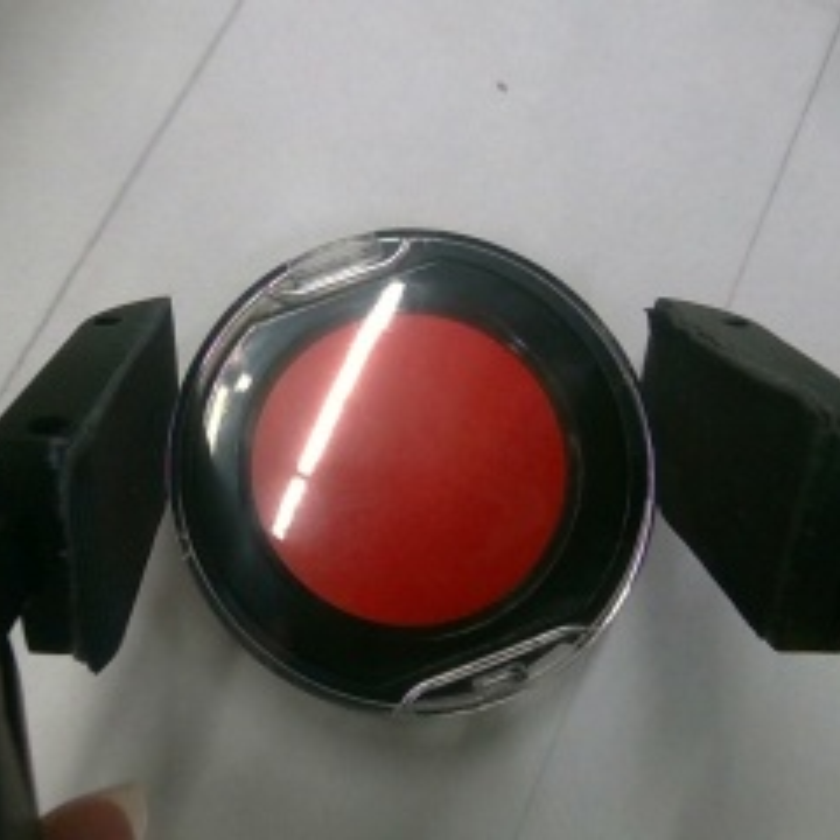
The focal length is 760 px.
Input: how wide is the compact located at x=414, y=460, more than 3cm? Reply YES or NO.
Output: YES
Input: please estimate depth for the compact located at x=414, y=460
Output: 89mm
